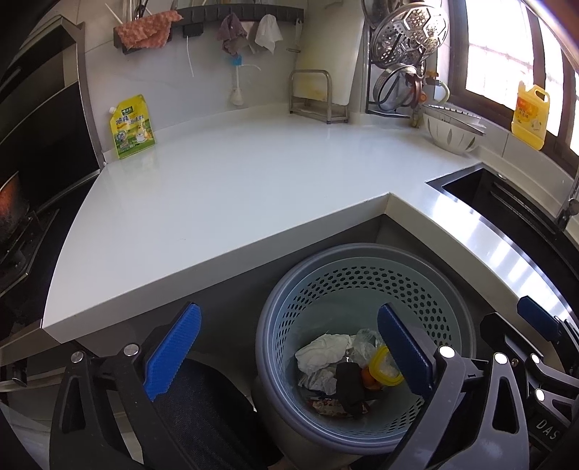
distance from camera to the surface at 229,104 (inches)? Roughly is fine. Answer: 24
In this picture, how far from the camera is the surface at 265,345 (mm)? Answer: 205
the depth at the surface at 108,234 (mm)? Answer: 225
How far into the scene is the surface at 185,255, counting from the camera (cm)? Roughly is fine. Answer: 20
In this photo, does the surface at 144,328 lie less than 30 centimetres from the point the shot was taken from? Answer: yes
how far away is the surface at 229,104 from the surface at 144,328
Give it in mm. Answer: 679
